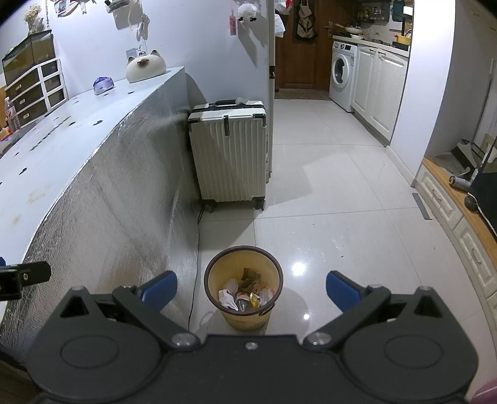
Not the length, the width: how wide is the suitcase (meters)?

~0.35 m

How far is the suitcase from me, looking through this camera (meters)?

~0.97 m

For this image, determine the depth of the washing machine. Measure in meters.

~2.24 m

